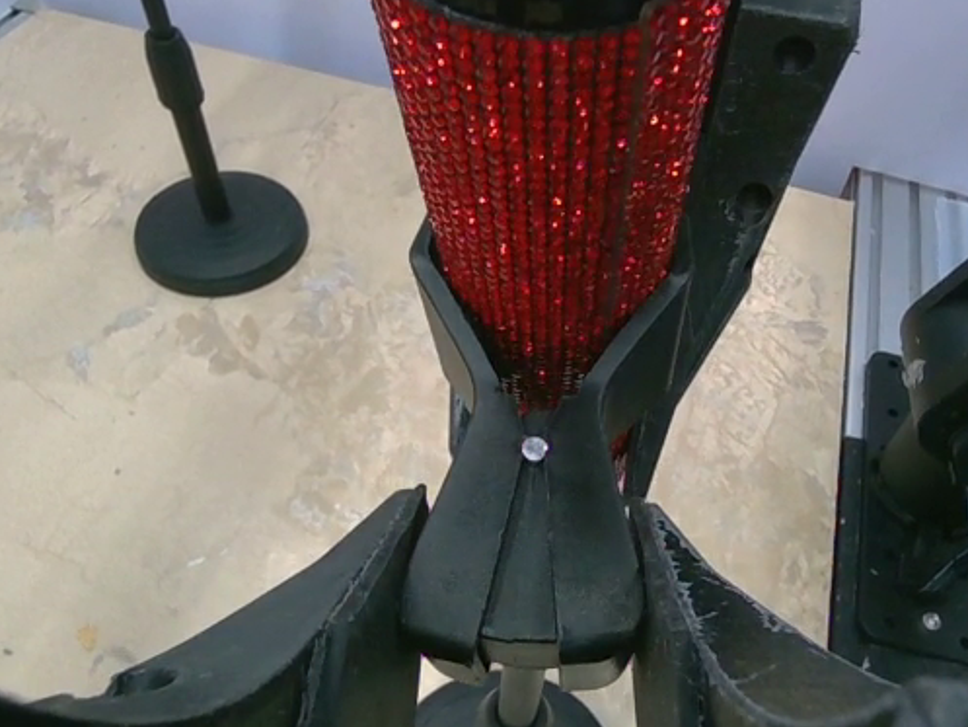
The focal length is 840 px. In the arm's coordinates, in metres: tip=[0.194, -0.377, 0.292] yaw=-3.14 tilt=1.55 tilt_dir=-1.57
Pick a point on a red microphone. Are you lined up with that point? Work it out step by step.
Red microphone: pixel (561, 158)
Going straight down, the gripper lands: below the picture
Gap right in the picture ≈ 0.001 m
Gap up in the picture ≈ 0.015 m
Picture right, in the arm's axes = (cos(yaw), sin(yaw)) = (cos(-3.14), sin(-3.14)) = (-1.000, -0.002)
Picture up, in the arm's axes = (-sin(yaw), cos(yaw)) = (0.002, -1.000)
Move = gap right × picture right + gap up × picture up = 0.001 × (-1.000, -0.002) + 0.015 × (0.002, -1.000) = (-0.001, -0.015) m
New position = tip + move = (0.194, -0.377) + (-0.001, -0.015) = (0.193, -0.392) m
Length of the move = √((-0.001)² + (-0.015)²) = 0.015 m
Lined up (within 0.02 m)? 0.015 < 0.02, so yes
